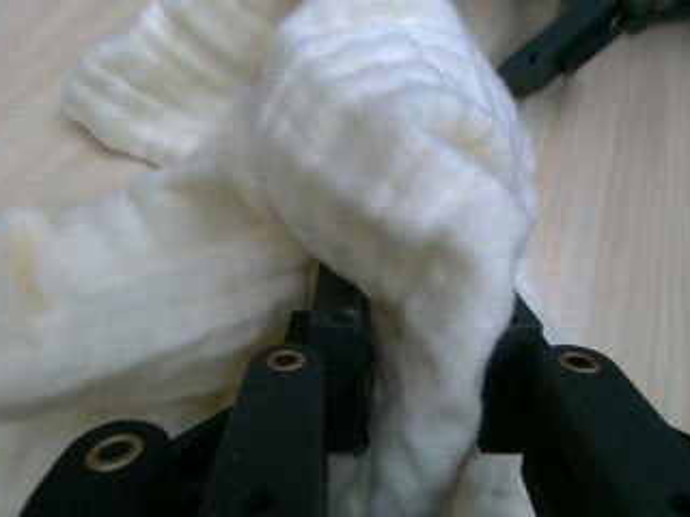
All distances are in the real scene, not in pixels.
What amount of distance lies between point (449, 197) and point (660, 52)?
0.694 ft

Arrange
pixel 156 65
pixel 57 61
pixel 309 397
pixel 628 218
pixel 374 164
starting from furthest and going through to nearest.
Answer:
pixel 628 218, pixel 57 61, pixel 156 65, pixel 374 164, pixel 309 397

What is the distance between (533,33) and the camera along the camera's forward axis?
20.0cm

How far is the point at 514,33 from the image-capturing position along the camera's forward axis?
0.20 meters

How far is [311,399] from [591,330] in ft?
0.36

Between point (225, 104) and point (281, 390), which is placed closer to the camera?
point (281, 390)

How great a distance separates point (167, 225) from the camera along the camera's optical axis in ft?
0.33

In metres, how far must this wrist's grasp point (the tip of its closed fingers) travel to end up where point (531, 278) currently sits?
0.05

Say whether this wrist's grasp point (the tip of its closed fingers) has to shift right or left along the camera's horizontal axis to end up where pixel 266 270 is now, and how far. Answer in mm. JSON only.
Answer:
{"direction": "left", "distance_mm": 31}

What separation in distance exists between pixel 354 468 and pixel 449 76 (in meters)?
0.08

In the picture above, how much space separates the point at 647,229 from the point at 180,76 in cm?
16.1

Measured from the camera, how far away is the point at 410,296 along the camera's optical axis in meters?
0.08

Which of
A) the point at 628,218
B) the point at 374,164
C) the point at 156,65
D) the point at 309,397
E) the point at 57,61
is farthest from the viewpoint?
the point at 628,218

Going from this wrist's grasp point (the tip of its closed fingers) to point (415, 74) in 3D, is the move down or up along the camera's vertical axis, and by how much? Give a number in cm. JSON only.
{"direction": "up", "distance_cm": 4.5}

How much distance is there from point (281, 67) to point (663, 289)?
0.462 feet

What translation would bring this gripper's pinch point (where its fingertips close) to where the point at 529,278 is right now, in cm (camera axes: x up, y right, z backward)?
(0.1, 4.2, -2.8)

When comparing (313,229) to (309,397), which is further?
(313,229)

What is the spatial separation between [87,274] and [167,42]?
6.5 centimetres

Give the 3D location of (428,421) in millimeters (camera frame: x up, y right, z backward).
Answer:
(-26, 13, -75)

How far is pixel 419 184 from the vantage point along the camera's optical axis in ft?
0.26

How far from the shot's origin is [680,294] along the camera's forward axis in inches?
6.01

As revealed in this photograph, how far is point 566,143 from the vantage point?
173 millimetres

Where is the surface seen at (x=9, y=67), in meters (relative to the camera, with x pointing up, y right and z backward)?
(0.055, -0.097, -0.138)

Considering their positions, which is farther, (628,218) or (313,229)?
(628,218)

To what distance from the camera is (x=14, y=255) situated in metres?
0.09

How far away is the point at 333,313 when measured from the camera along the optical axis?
7.9 cm

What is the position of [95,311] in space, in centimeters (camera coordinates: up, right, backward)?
(-1.0, -4.8, -9.1)
